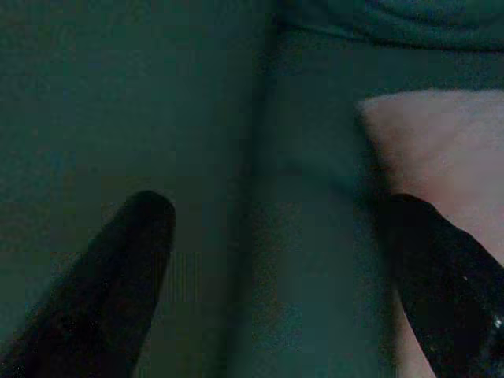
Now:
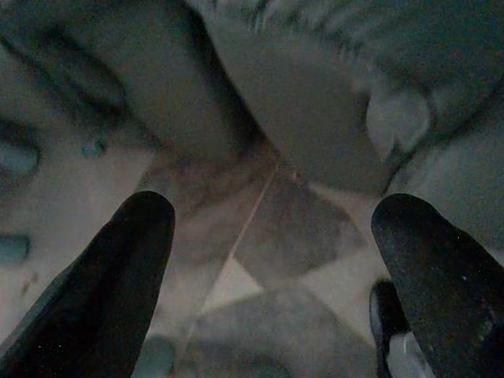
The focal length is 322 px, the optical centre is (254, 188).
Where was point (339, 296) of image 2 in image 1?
out of view
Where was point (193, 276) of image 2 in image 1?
out of view
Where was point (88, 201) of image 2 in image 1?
out of view
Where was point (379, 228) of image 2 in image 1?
on the gripper
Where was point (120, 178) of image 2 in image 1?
out of view
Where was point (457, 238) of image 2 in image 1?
on the gripper
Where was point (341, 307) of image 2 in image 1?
out of view
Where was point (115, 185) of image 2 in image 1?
out of view
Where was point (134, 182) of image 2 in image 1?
out of view
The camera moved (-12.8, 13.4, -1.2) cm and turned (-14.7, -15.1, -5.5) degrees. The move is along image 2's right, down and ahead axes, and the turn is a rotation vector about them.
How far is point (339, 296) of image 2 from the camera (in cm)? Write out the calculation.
In image 1: out of view, so can't triangulate
Estimated depth ≈ 62.5 cm
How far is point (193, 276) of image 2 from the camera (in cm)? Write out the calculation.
In image 1: out of view, so can't triangulate
Estimated depth ≈ 71.5 cm
